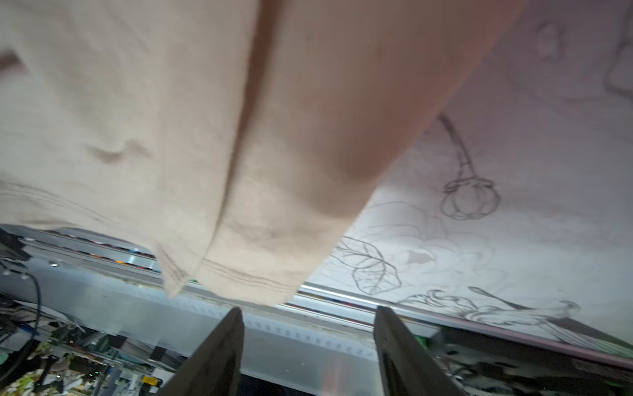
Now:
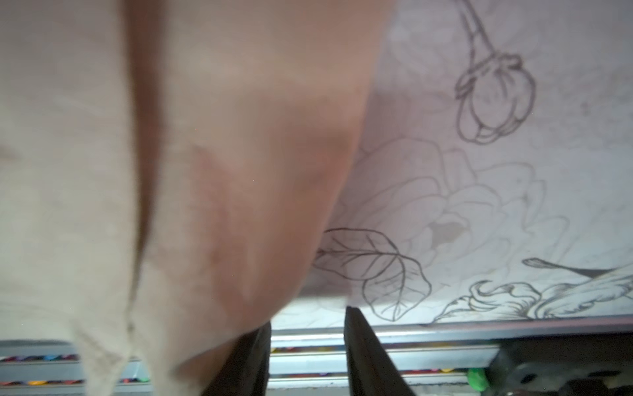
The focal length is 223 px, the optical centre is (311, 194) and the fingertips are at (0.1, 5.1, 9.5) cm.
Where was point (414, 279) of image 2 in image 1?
[390, 276]
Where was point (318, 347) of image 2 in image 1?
[314, 295]
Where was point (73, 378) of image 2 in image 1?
[144, 266]
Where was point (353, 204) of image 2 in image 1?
[360, 227]
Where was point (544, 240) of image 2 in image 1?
[487, 280]
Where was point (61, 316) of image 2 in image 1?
[153, 240]
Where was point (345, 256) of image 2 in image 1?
[346, 252]
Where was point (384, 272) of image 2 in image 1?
[371, 267]
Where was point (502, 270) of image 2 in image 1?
[452, 288]
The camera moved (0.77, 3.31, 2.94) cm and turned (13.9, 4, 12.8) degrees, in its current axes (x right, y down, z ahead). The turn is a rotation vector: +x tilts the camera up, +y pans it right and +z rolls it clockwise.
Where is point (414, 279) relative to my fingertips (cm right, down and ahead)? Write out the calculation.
In image 1: (390, 276)
Lens distortion: small
Corrected for the turn = (390, 276) rotated by (-13.9, -4, -12.8) degrees = (405, 320)
Shift in y = 320 - 279 = 41 px
Pixels from centre = 320 - 194 = 126 px
Depth = (focal length * move down - pixels from centre * move ahead) / shift = (223 * 3.31 - 126 * 2.94) / 41 = (738.13 - 370.44) / 41 = 367.69 / 41 = 9.0 cm
Right of the camera ~ 4.2 cm
Down from the camera ~ 3.2 cm
From the fingertips = (right, down, depth) - fingertips = (4.2, 3.2, 9.0) - (0.1, 5.1, 9.5) = (4.1, -1.9, -0.5) cm
Between the fingers? no
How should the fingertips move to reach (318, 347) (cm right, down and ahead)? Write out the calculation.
In image 1: (314, 295)
Lens distortion: small
Corrected for the turn = (314, 295) rotated by (-13.9, -4, -12.8) degrees = (330, 367)
Shift in y = 367 - 347 = 20 px
Pixels from centre = 367 - 194 = 173 px
Depth = (focal length * move down - pixels from centre * move ahead) / shift = (223 * 3.31 - 173 * 2.94) / 20 = (738.13 - 508.62) / 20 = 229.51 / 20 = 11.5 cm
Right of the camera ~ 0.4 cm
Down from the camera ~ 7.4 cm
From the fingertips = (right, down, depth) - fingertips = (0.4, 7.4, 11.5) - (0.1, 5.1, 9.5) = (0.3, 2.3, 2.0) cm
Between the fingers? no
